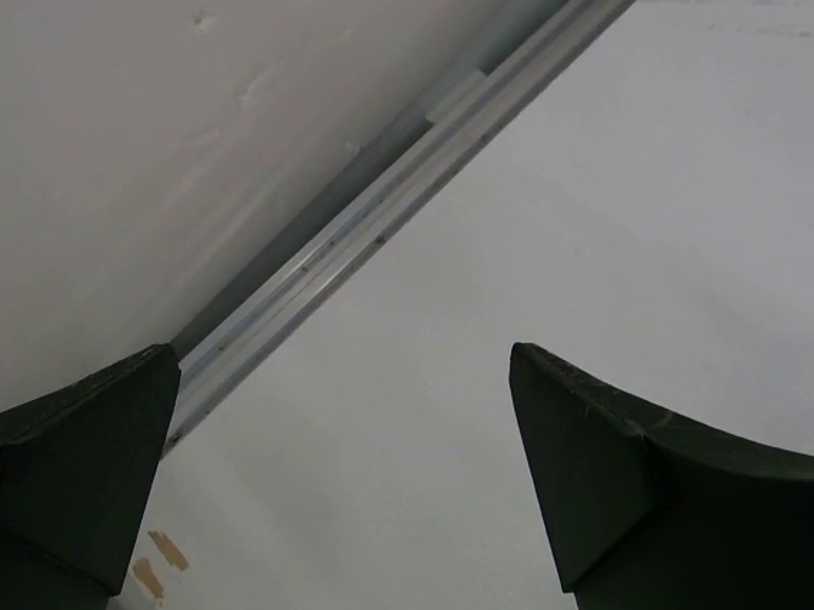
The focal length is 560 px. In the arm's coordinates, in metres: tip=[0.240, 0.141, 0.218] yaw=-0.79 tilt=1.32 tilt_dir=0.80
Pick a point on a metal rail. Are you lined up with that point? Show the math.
Metal rail: at (372, 215)
Spot straight below the gripper: (380, 462)
Gap right in the image ≈ -0.002 m
Gap up in the image ≈ 0.182 m
Image right, in the arm's axes = (cos(yaw), sin(yaw)) = (cos(-0.79), sin(-0.79)) = (0.704, -0.710)
Image up, in the arm's axes = (-sin(yaw), cos(yaw)) = (0.710, 0.704)
Move = gap right * image right + gap up * image up = -0.002 * (0.704, -0.710) + 0.182 * (0.710, 0.704) = (0.128, 0.130) m
Target = tip + move = (0.240, 0.141) + (0.128, 0.130) = (0.368, 0.271) m
Distance to move = sqrt(0.128^2 + 0.130^2) = 0.182 m
Lined up (within 0.02 m)? 0.182 >= 0.02, so no
